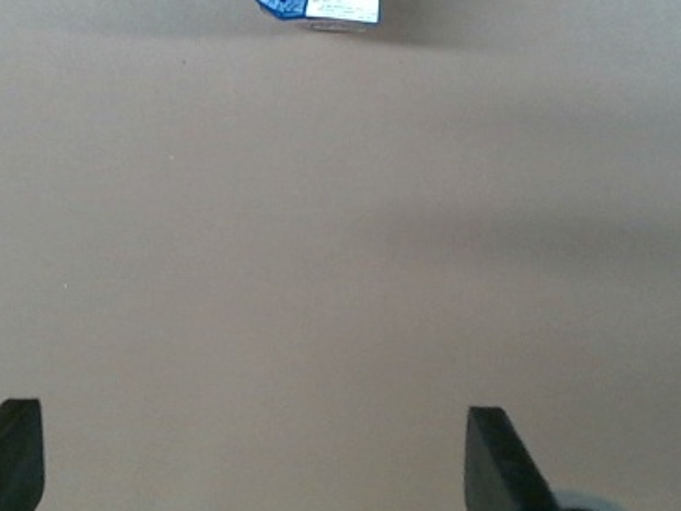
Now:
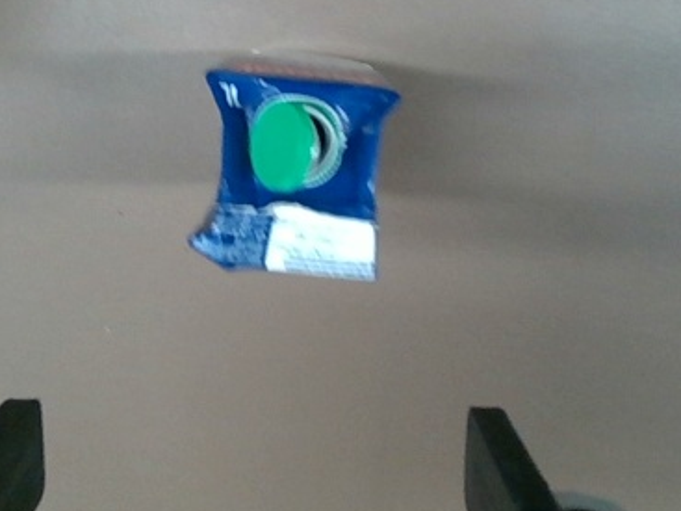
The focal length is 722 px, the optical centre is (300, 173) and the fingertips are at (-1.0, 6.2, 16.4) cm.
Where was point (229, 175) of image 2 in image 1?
out of view
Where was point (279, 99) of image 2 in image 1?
out of view
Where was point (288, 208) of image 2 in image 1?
out of view
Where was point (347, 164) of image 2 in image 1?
out of view
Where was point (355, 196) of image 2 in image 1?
out of view
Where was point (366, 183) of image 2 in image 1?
out of view
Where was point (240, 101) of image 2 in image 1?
out of view
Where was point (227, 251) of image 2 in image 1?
[280, 5]
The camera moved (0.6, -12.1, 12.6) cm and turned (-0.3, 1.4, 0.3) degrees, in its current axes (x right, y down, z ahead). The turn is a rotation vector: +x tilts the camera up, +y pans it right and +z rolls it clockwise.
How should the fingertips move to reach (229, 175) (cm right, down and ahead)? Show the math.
In image 1: out of view, so can't triangulate
Depth ~ 26.2 cm
Right of the camera = (x - centre x) * depth / focal length = (229 - 300) * 26.2 / 722 = -2.6 cm
Down from the camera = (y - centre y) * depth / focal length = (175 - 173) * 26.2 / 722 = 0.1 cm
Offset = (right, down, depth) - fingertips = (-2.6, 0.1, 26.2) - (-1.0, 6.2, 16.4) = (-1.6, -6.1, 9.8) cm
Between the fingers? no
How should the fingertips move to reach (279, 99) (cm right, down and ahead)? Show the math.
In image 1: out of view, so can't triangulate
Depth ~ 25.4 cm
Right of the camera = (x - centre x) * depth / focal length = (279 - 300) * 25.4 / 722 = -0.7 cm
Down from the camera = (y - centre y) * depth / focal length = (99 - 173) * 25.4 / 722 = -2.6 cm
Offset = (right, down, depth) - fingertips = (-0.7, -2.6, 25.4) - (-1.0, 6.2, 16.4) = (0.3, -8.8, 9.0) cm
Between the fingers? no
